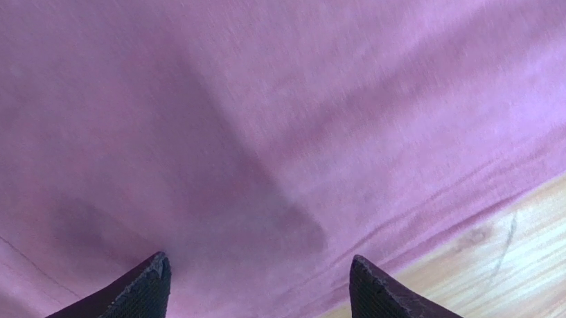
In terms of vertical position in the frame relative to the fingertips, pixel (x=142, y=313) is further down.
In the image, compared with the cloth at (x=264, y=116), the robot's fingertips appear lower.
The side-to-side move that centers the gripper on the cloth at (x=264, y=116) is 0.2 cm right.
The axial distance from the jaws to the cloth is 2.3 cm.
